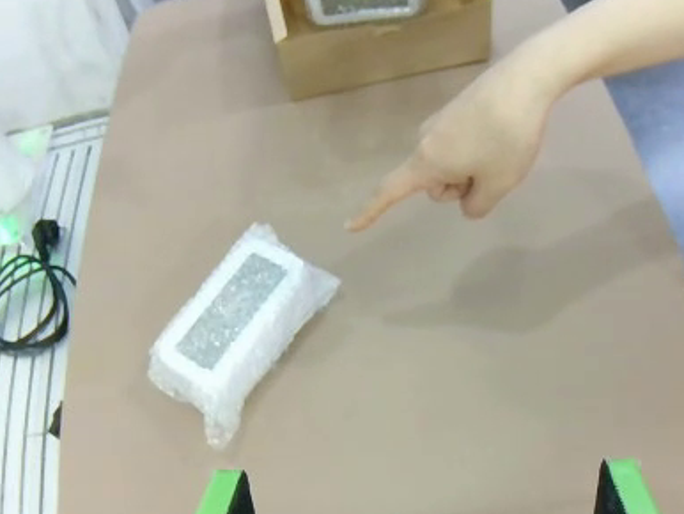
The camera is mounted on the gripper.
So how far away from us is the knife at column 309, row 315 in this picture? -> I can't see the knife here.
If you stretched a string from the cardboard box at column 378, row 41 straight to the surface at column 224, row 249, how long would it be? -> Looks like 282 millimeters.
